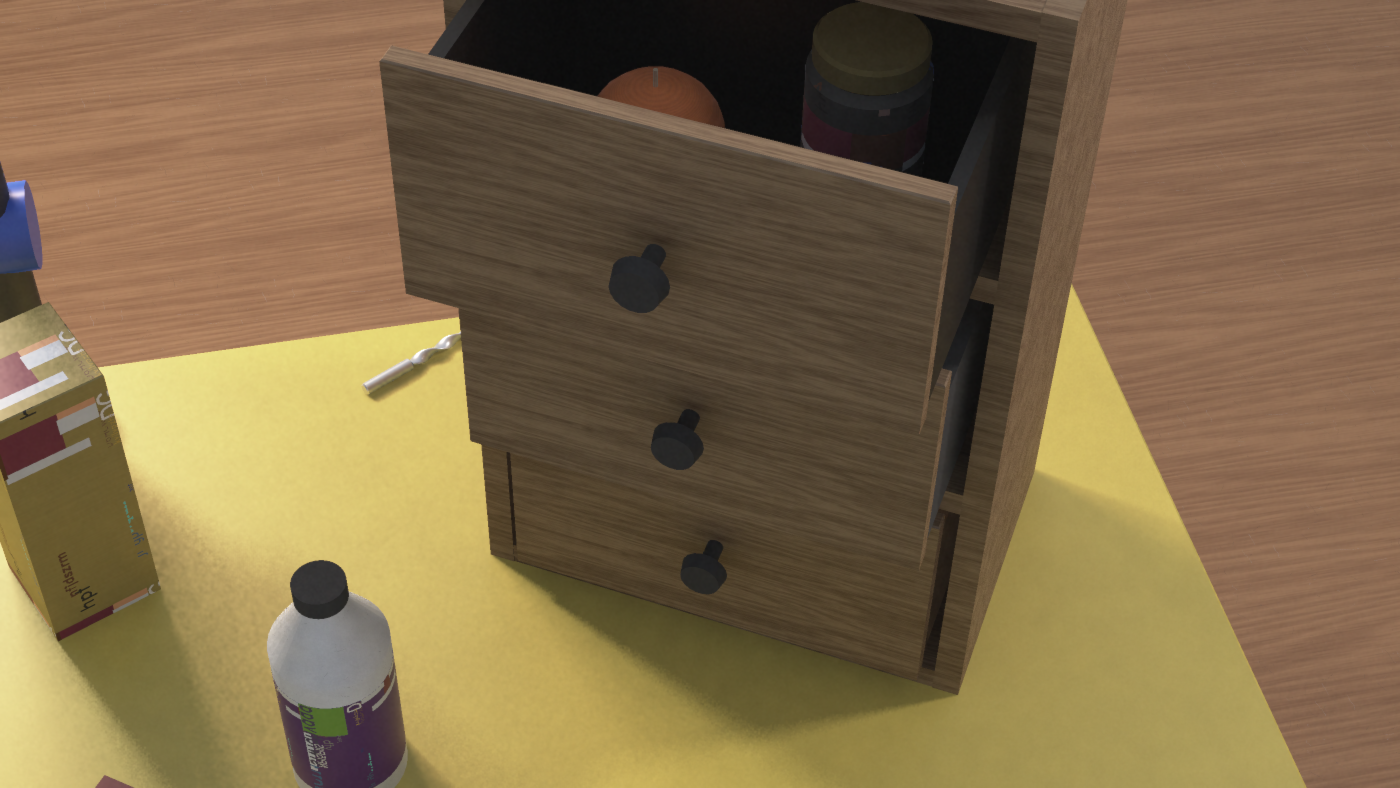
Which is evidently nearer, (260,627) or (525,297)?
(525,297)

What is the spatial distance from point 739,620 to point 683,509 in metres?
0.10

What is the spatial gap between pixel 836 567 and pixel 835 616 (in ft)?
0.15

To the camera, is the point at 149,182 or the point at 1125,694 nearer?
the point at 1125,694

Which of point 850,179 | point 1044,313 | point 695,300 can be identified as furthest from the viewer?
point 1044,313

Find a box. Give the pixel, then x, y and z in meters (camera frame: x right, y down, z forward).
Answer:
(65, 480), at (-0.367, 0.050, 1.276)

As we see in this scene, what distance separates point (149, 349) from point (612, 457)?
1382mm

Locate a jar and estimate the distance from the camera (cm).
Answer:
[869, 87], 104.7 cm

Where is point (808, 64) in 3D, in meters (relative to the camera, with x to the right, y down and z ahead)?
(0.053, -0.161, 1.075)

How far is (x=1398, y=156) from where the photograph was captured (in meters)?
2.71

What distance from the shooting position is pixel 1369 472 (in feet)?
7.76

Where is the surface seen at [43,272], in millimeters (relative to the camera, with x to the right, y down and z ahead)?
(-756, -140, 2536)

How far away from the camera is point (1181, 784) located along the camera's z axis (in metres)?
1.30

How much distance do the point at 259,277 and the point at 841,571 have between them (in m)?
1.41

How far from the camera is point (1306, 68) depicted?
9.271ft

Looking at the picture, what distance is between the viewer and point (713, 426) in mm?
1151

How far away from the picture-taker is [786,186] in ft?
3.08

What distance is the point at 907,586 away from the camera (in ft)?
4.16

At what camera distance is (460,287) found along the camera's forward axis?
3.476ft
